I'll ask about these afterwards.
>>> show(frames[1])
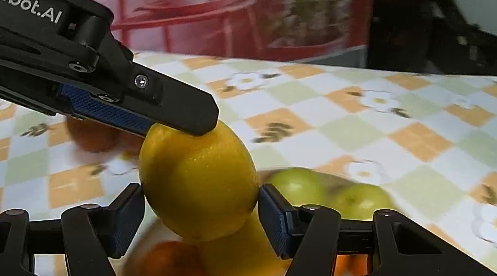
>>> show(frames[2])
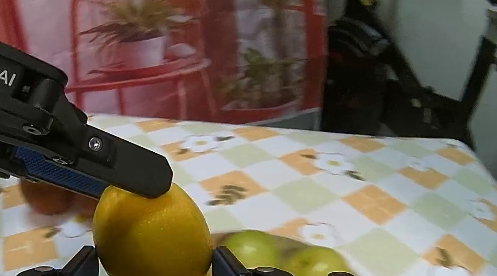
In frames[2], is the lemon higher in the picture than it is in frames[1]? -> no
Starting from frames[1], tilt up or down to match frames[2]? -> up
